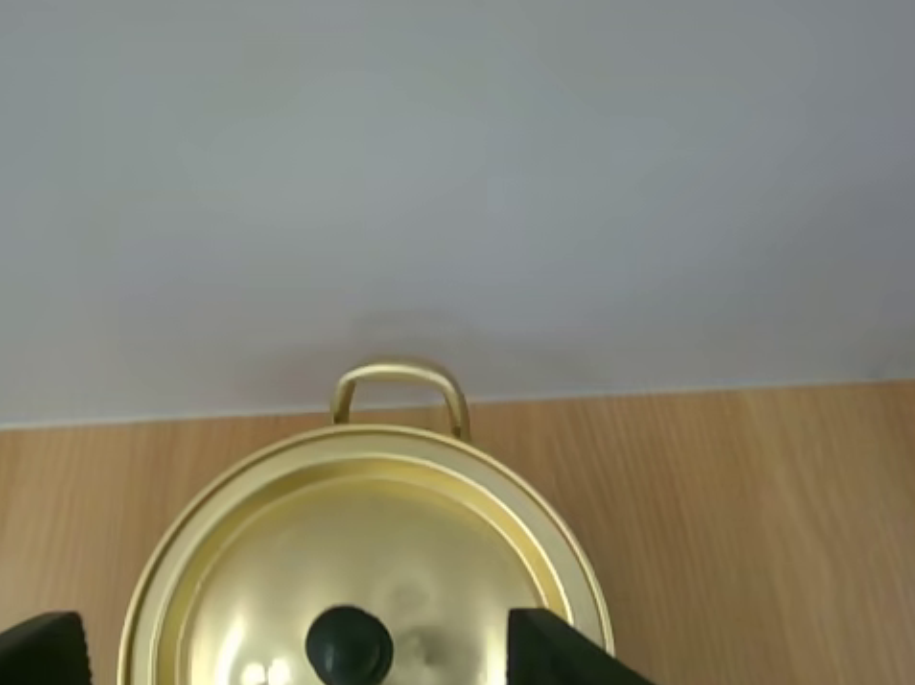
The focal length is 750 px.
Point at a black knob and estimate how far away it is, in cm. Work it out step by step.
Position in the image: (350, 647)
Endpoints: (321, 677), (378, 620)
Size in pixels = sqrt((378 - 321)^2 + (677 - 620)^2) = 81 px
Physical size: about 2.5 cm
Distance from the camera = focal length * physical size / size in pixels = 750 * 2.5 / 81 = 23.1 cm
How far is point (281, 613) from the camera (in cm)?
26.5
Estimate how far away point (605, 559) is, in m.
0.332
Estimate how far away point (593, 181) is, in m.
0.228
